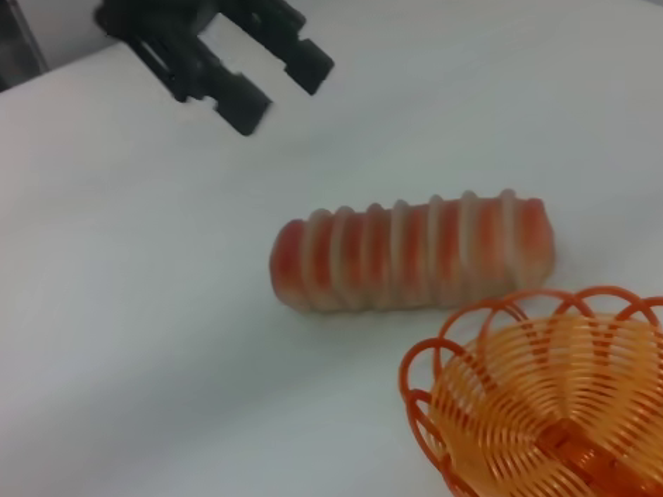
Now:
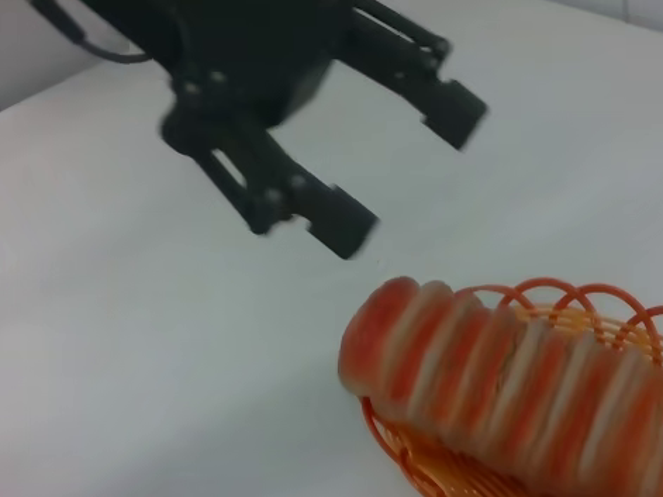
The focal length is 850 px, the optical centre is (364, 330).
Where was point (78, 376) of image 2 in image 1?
[112, 347]
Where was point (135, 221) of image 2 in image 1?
[180, 193]
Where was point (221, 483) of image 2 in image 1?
[251, 471]
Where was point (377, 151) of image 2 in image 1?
[432, 138]
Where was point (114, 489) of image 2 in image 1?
[142, 467]
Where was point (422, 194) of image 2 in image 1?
[477, 187]
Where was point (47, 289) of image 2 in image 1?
[87, 255]
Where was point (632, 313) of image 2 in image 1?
out of view
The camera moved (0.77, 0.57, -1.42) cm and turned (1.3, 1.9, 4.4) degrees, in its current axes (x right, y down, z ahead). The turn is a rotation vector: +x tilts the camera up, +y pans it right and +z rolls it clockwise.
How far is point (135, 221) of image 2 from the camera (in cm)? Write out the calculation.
In image 1: (180, 193)
Lens distortion: small
Without the rotation = (180, 193) rotated by (-1.3, -1.9, -4.4) degrees = (142, 227)
Parallax in x = 142 − 135 = 7 px, too small to triangulate
Depth by eye ≈ 61.1 cm
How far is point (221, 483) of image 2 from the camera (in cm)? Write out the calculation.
In image 1: (251, 471)
Lens distortion: small
Without the rotation = (251, 471) rotated by (-1.3, -1.9, -4.4) degrees = (234, 501)
Parallax in y = 501 − 483 = 18 px
Pixels from centre = 501 − 330 = 171 px
Depth = (focal length × move down − pixels from centre × move ahead) / parallax = (850 × 0.57 − 171 × (-1.42)) / 18 = (484.5 − (-242.82)) / 18 = 727.32 / 18 = 40.4 cm
